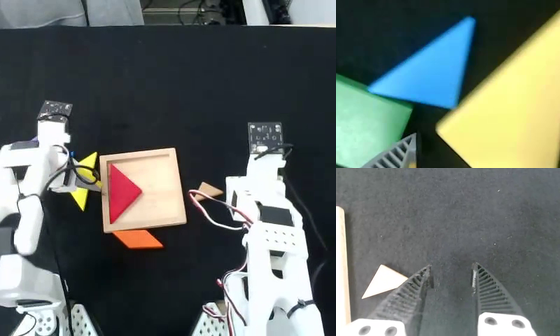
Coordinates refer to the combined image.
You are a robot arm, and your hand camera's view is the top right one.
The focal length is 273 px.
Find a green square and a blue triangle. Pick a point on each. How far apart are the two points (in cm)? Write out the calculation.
Green square: pixel (353, 122), depth ≈ 10.5 cm
Blue triangle: pixel (428, 71), depth ≈ 10.0 cm
Offset across the image ≈ 3.5 cm
Depth offset = 10.5 - 10.0 = 0.5 cm
Straight-line distance = sqrt(offset across the image^2 + depth offset^2) = sqrt(3.5^2 + 0.5^2) = 3.5 cm
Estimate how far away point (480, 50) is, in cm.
10.4
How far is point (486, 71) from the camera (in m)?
0.106
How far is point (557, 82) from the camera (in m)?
0.101
